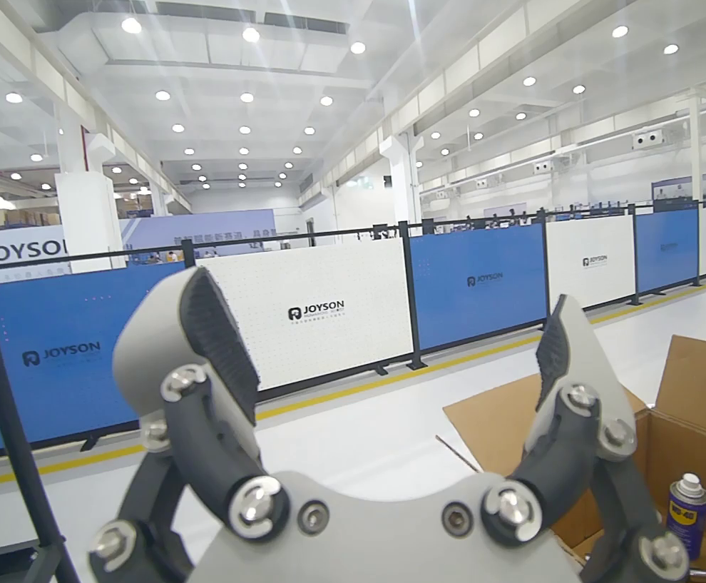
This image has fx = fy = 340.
1. Depth-wise, which is further back, the spot at pixel [407, 103] or the spot at pixel [76, 439]?
The spot at pixel [407, 103] sits farther back.
2. Between the spot at pixel [696, 257] and the spot at pixel [318, 195], how far is it? In feet, please.
About 22.6 feet, straight-line.
3. If you measured from the camera, would the spot at pixel [254, 115] or the spot at pixel [554, 237] be closer?
The closer one is the spot at pixel [554, 237].
4. the spot at pixel [696, 257] vs the spot at pixel [318, 195], which is further away
The spot at pixel [318, 195] is farther.
5. In the actual world, the spot at pixel [76, 439] is how far from the spot at pixel [554, 237]? In feet, please.
Straight line: 12.7 feet.
6. Kindly provide the distance between the spot at pixel [407, 103] and the spot at pixel [254, 115]. In feet, please.
I get 11.1 feet.
7. How far does the camera sit from the spot at pixel [408, 281]? In feet, please.
Around 8.7 feet.
